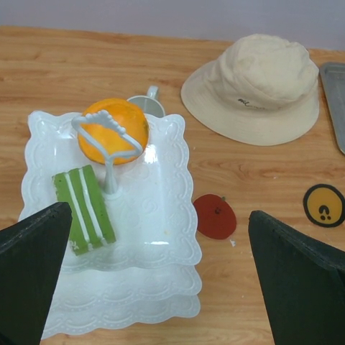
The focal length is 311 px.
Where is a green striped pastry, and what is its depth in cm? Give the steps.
Pixel: (82, 208)
Edge pixels: (70, 169), (95, 248)
Apparent size = sqrt((95 - 70)**2 + (248 - 169)**2) = 83 px
Real size ~ 6.6 cm
Distance = focal length * real size / apparent size = 311 * 6.6 / 83 = 24.7 cm
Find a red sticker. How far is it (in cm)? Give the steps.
Pixel: (215, 216)
Edge pixels: (212, 194), (219, 239)
Apparent size = sqrt((219 - 212)**2 + (239 - 194)**2) = 46 px
Real size ~ 8.2 cm
Distance = focal length * real size / apparent size = 311 * 8.2 / 46 = 55.4 cm
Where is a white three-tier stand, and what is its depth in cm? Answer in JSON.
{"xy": [44, 143], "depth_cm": 27.8}
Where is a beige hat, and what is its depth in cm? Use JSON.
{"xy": [256, 87], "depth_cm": 54.3}
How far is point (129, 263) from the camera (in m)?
0.25
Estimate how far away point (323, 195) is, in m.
0.58
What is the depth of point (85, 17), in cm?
66.6
